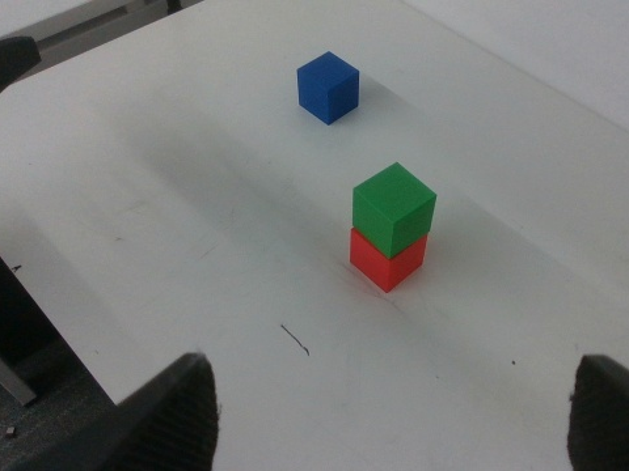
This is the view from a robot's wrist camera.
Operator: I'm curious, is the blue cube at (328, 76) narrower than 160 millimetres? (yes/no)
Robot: yes
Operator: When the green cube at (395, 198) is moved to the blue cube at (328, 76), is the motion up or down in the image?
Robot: up
